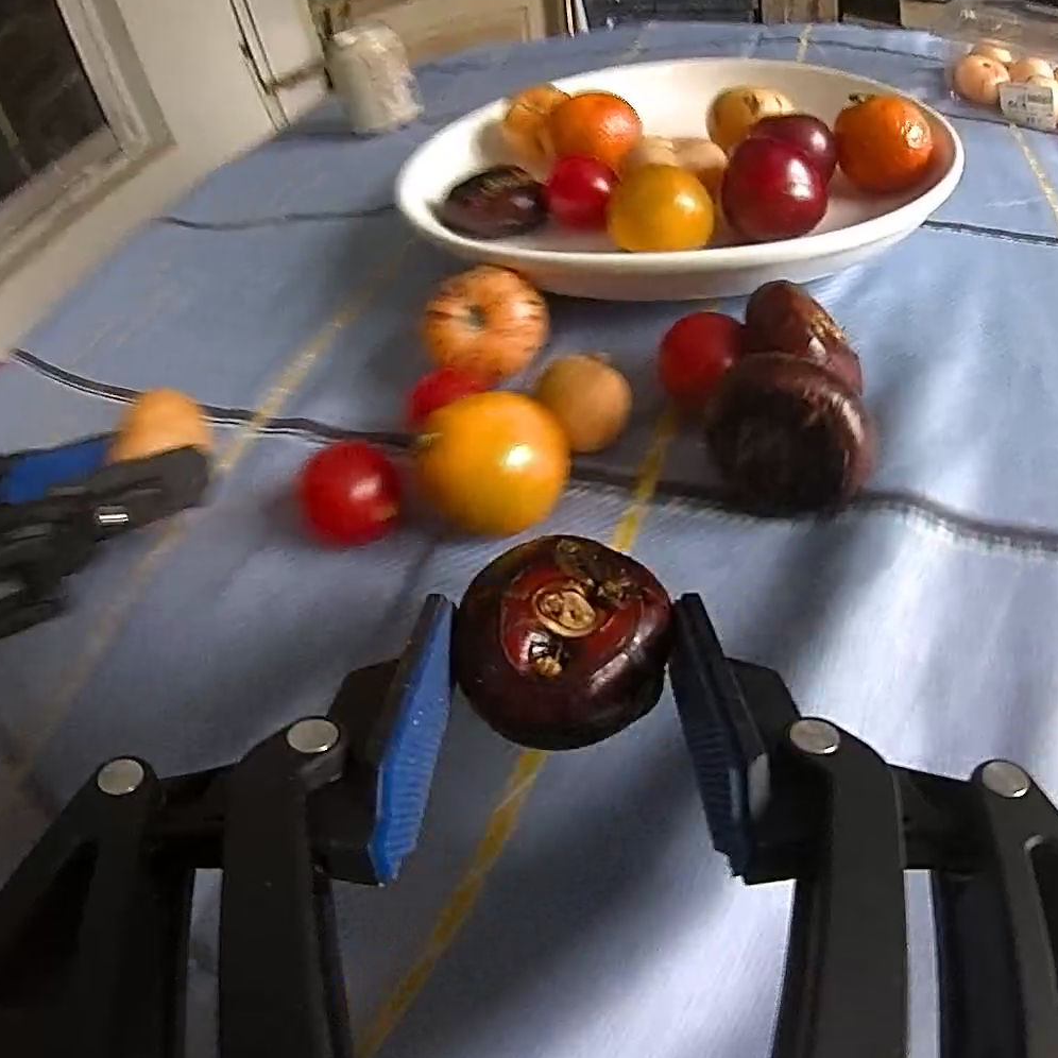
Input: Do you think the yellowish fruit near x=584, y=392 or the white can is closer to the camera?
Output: yellowish fruit
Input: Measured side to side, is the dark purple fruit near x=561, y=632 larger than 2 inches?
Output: No.
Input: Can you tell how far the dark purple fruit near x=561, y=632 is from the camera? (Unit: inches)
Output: 4.3
